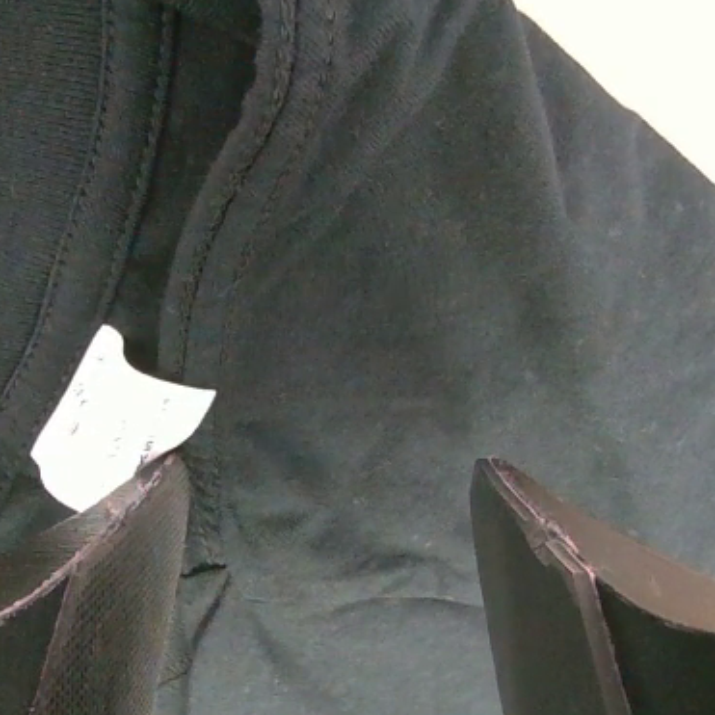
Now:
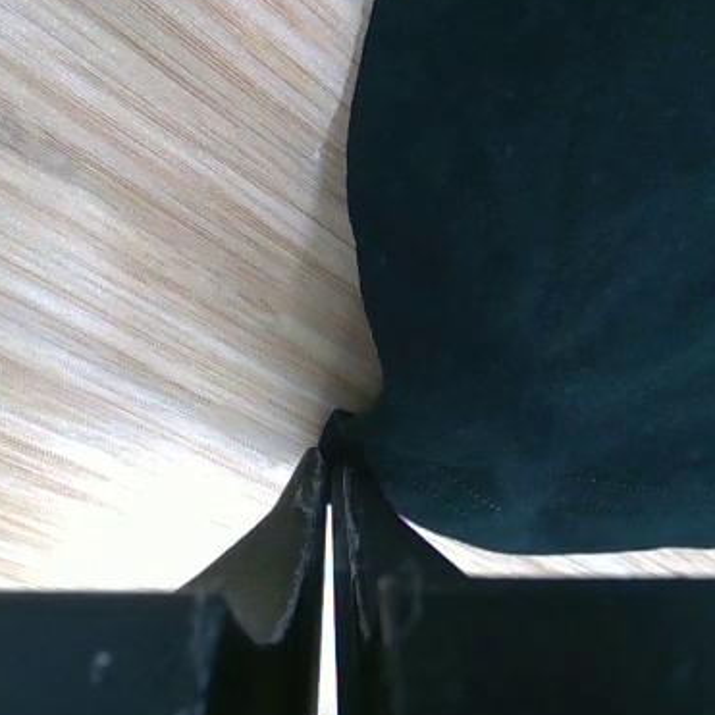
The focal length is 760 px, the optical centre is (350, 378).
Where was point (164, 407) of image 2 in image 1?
out of view
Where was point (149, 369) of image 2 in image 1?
out of view
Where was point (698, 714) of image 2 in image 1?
on the gripper
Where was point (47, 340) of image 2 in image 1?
out of view
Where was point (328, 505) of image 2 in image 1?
on the gripper
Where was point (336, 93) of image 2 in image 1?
out of view
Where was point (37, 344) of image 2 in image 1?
out of view
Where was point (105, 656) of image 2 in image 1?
on the gripper
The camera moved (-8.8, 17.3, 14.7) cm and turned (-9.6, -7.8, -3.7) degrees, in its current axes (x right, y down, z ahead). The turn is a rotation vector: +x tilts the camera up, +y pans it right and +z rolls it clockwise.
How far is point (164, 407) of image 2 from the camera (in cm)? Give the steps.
Same point in image 1: out of view, so can't triangulate
Depth ~ 14.1 cm
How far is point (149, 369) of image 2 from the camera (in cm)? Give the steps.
Same point in image 1: out of view, so can't triangulate
Depth ~ 13.4 cm
